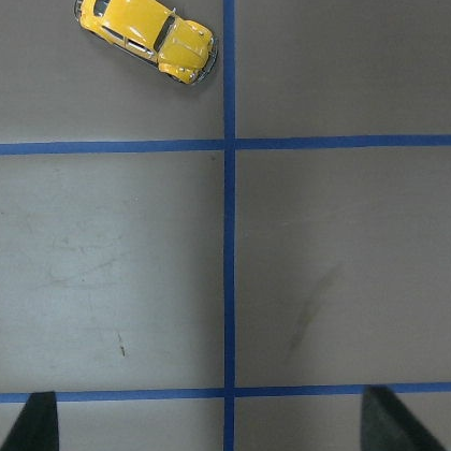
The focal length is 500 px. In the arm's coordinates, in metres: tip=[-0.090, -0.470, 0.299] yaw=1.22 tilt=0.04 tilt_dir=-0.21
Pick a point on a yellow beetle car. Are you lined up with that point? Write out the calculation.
Yellow beetle car: at (111, 9)
Going straight down, the gripper lands at: (178, 237)
Gap right in the picture ~ -0.056 m
Gap up in the picture ~ 0.197 m
Picture right, in the arm's axes = (cos(yaw), sin(yaw)) = (cos(1.22), sin(1.22)) = (0.344, 0.939)
Picture up, in the arm's axes = (-sin(yaw), cos(yaw)) = (-0.939, 0.344)
Move = gap right * picture right + gap up * picture up = -0.056 * (0.344, 0.939) + 0.197 * (-0.939, 0.344) = (-0.204, 0.015) m
Target = tip + move = (-0.090, -0.470) + (-0.204, 0.015) = (-0.294, -0.455) m
Distance to move = sqrt((-0.204)**2 + 0.015**2) = 0.205 m
Lined up (within 0.02 m)? 0.205 >= 0.02, so no
